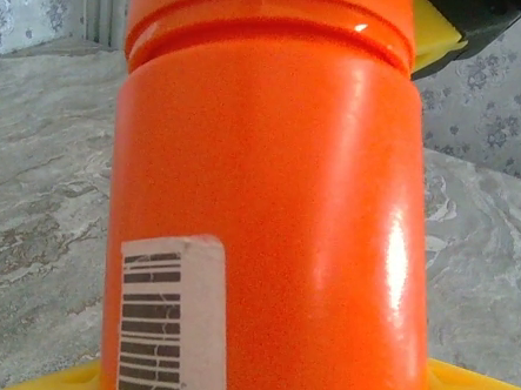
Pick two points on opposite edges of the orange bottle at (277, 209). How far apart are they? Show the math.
Real size ≈ 4.7 cm
Endpoints: (111, 209), (423, 209)
Size in the image = 423 - 111 = 312 px
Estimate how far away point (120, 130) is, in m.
0.069
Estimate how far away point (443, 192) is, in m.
0.499
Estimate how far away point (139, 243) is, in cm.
6.1
